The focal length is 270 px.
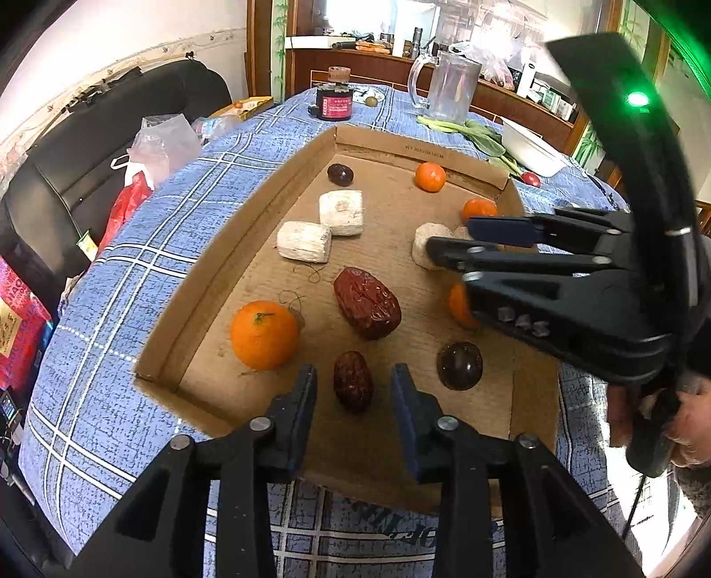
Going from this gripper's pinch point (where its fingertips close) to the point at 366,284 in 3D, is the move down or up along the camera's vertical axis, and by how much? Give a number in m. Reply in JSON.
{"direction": "up", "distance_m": 0.043}

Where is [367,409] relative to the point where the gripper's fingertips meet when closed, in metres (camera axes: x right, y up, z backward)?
(0.007, -0.022, -0.002)

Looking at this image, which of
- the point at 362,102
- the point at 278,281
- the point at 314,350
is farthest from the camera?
the point at 362,102

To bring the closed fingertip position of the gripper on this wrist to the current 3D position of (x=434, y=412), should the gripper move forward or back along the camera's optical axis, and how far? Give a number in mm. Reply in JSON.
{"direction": "back", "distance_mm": 47}

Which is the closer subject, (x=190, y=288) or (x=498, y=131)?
(x=190, y=288)

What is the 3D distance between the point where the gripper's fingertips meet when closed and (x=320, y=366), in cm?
2.3

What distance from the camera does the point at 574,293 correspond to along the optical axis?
0.065 meters

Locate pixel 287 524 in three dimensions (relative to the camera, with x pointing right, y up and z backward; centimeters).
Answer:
(-3.2, -10.7, -9.4)

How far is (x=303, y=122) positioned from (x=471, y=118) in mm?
397

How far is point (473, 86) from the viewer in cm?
33.1

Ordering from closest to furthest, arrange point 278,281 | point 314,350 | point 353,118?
point 314,350 < point 278,281 < point 353,118

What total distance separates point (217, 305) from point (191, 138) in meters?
0.685

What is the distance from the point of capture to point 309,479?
81mm

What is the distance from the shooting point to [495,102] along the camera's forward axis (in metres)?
0.681

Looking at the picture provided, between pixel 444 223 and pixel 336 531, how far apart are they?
0.783 ft

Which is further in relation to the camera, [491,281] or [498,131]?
[498,131]

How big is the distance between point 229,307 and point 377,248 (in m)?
0.112

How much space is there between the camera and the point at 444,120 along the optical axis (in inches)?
15.26

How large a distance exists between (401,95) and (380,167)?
1.294ft

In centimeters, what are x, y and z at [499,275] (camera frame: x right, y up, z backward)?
(5.5, 0.9, -9.3)

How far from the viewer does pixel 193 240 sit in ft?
0.613

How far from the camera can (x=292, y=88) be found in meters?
0.975

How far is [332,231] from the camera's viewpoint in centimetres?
18.4

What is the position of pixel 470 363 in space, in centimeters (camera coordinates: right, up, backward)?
(6.0, -3.4, -13.0)

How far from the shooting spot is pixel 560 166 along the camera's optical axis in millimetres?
313

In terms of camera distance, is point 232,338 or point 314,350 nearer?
point 232,338

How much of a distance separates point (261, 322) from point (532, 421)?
154 mm
